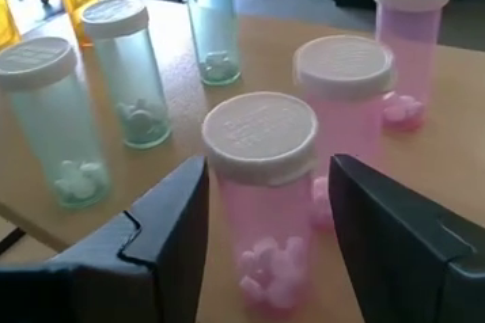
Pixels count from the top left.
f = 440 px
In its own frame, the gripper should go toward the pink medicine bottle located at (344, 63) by two centimetres right and two centimetres up.
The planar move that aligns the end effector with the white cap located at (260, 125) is zero centimetres left and one centimetre up.
